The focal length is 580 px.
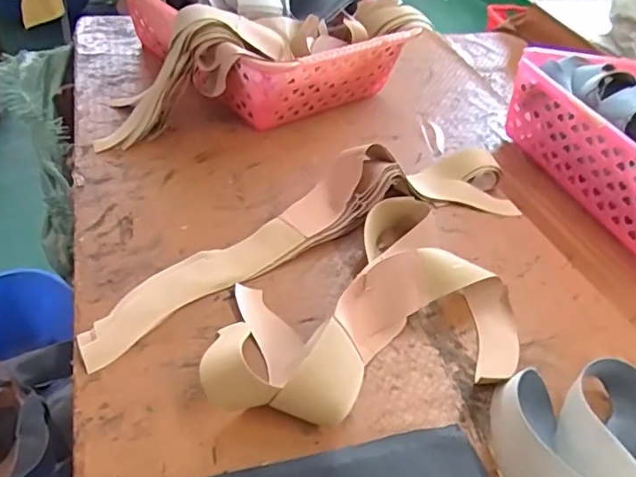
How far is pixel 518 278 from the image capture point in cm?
64.7

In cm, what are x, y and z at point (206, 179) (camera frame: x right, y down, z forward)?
(-14.0, -7.5, 71.8)

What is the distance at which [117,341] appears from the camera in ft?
1.638

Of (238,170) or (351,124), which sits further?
(351,124)

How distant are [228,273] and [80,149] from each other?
28.5 centimetres

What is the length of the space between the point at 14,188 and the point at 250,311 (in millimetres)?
1307

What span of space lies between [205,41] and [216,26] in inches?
0.90

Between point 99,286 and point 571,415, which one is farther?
point 99,286

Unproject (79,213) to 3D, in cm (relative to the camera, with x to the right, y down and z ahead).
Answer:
(-26.2, -2.7, 62.4)

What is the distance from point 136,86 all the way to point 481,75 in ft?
1.953

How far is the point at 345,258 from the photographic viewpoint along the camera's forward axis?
0.632m

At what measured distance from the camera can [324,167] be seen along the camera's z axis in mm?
719

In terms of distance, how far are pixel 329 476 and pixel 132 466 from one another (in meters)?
0.146

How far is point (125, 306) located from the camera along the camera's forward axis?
1.741 feet

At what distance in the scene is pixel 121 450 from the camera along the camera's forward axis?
1.425 feet

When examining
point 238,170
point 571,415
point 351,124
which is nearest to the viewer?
point 571,415

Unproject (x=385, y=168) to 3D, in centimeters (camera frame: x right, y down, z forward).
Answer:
(7.8, -8.1, 66.9)

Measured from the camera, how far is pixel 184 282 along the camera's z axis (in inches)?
22.29

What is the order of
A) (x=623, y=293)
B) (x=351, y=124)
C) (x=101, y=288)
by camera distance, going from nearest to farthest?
(x=101, y=288), (x=623, y=293), (x=351, y=124)

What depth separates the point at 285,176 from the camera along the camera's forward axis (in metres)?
0.721

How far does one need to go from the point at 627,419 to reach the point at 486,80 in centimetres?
67.5

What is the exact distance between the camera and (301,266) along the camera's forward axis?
612 mm

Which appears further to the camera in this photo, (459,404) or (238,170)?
(238,170)
